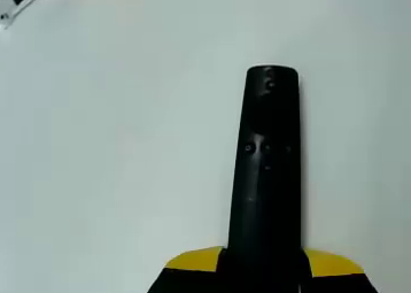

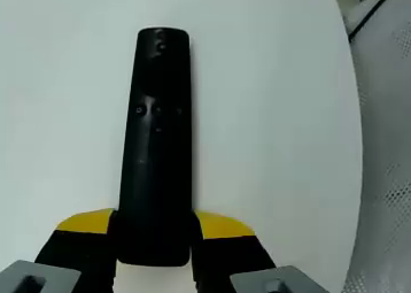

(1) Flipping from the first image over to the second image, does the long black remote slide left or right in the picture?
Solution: left
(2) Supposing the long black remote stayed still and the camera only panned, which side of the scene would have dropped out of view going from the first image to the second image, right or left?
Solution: left
